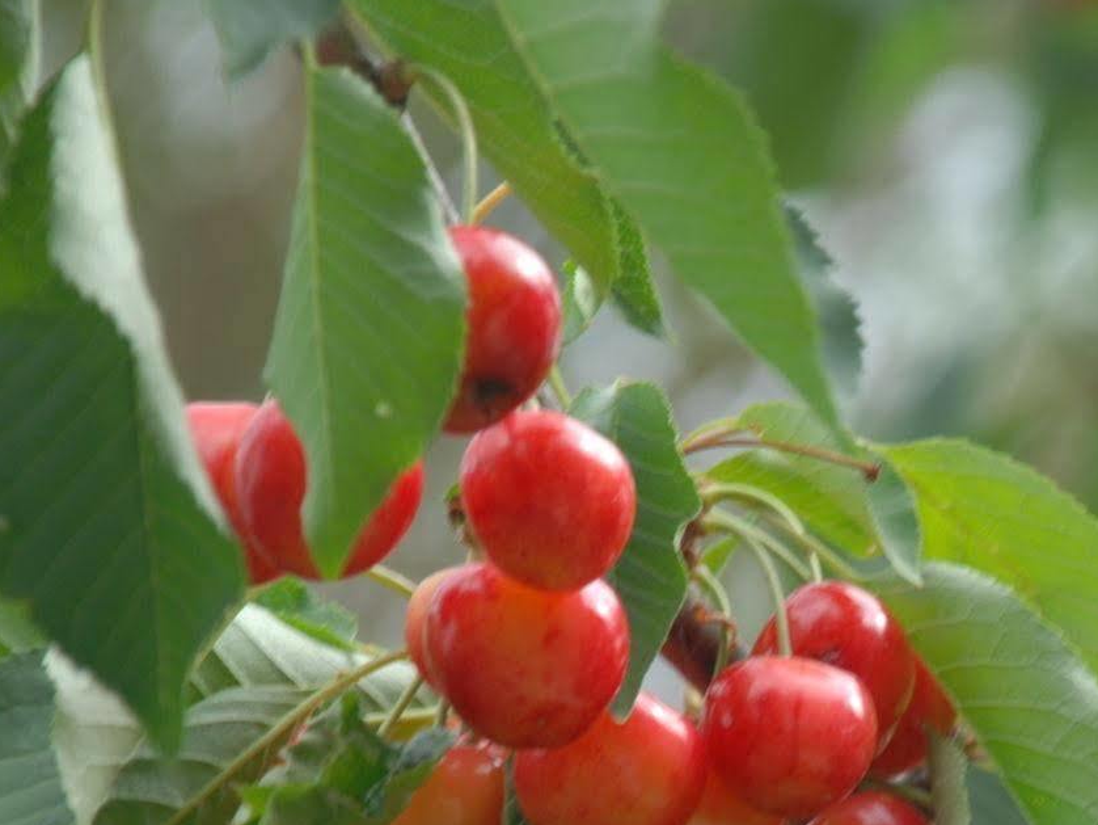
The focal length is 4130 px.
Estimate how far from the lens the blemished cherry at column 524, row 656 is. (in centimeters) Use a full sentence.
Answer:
The depth of the blemished cherry at column 524, row 656 is 43.4 cm.
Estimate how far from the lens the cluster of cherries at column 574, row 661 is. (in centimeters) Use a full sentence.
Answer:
The depth of the cluster of cherries at column 574, row 661 is 43.6 cm.
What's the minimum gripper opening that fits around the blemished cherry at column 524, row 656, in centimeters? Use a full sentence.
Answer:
The breadth of the blemished cherry at column 524, row 656 is about 2.1 cm.
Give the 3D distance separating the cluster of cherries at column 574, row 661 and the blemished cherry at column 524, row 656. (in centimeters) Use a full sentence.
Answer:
A string stretched from the cluster of cherries at column 574, row 661 to the blemished cherry at column 524, row 656 would measure 0.5 cm.
